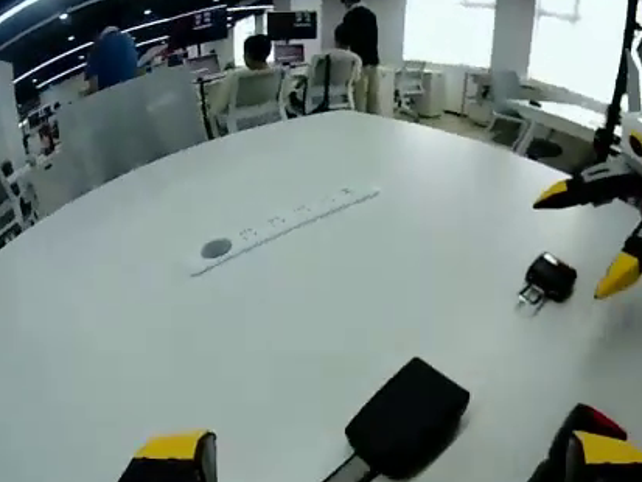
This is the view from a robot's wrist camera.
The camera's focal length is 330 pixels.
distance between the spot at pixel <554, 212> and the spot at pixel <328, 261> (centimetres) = 40.3
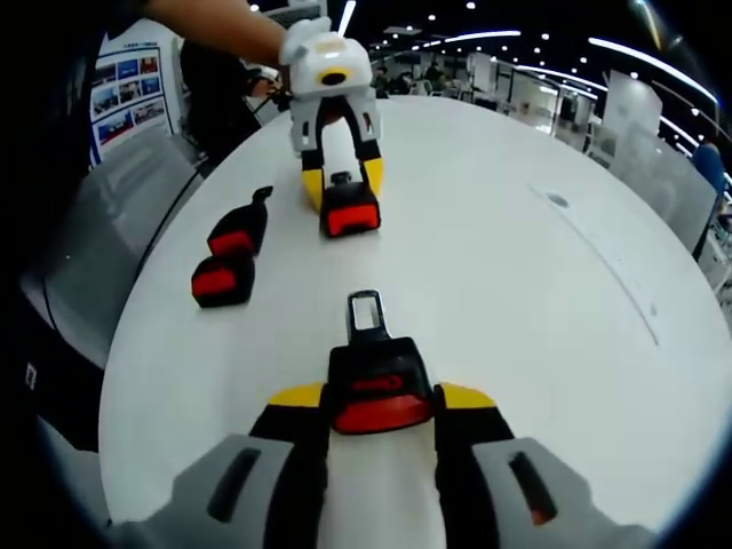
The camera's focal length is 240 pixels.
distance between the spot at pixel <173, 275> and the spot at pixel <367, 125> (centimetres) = 26.8
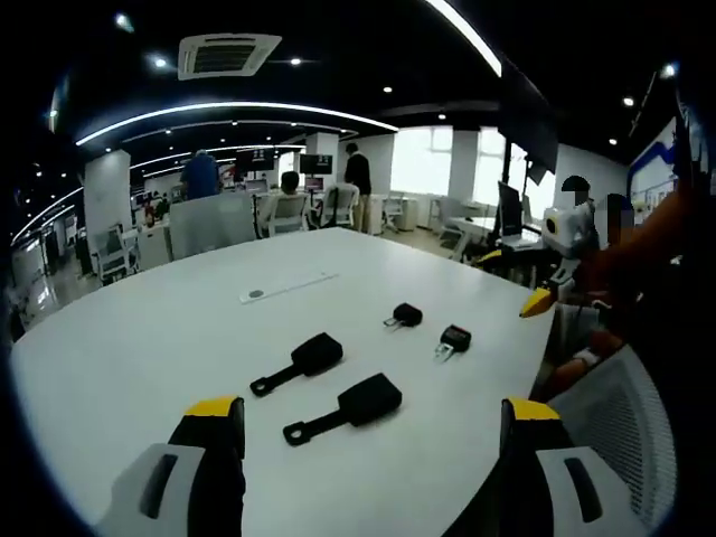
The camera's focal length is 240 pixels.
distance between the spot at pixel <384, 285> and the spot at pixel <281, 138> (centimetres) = 651.6
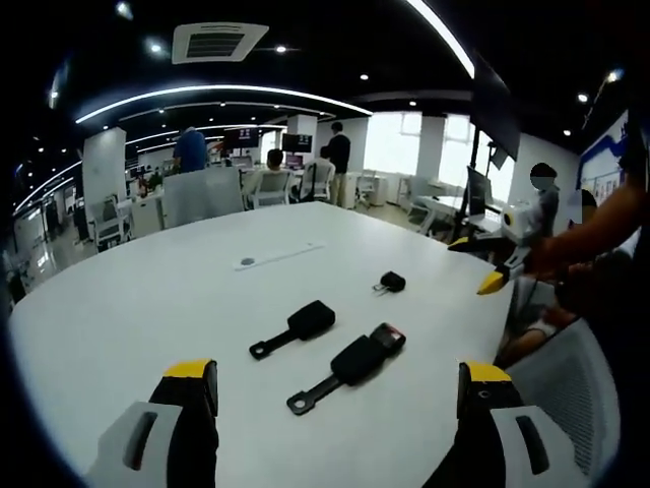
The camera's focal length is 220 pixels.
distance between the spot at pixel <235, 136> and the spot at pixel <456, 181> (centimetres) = 396.9
